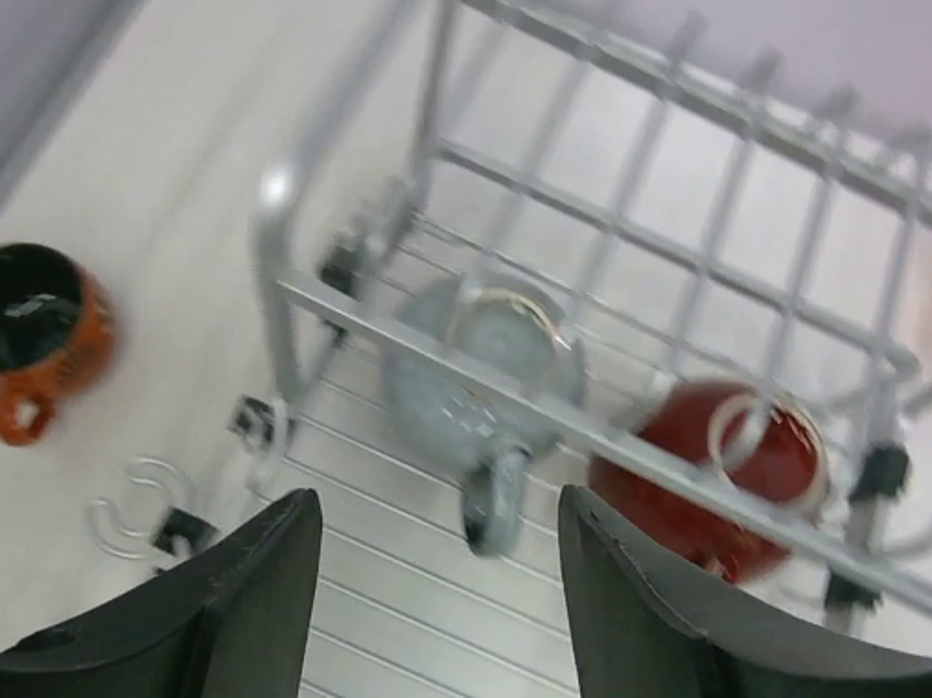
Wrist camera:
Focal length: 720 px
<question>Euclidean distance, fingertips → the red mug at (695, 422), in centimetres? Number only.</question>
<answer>21.6</answer>
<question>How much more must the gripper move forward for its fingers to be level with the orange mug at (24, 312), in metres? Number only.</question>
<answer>0.206</answer>
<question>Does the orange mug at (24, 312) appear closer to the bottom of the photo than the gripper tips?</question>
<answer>no</answer>
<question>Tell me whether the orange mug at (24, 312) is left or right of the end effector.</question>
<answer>left</answer>
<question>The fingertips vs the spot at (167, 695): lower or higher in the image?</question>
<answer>higher</answer>
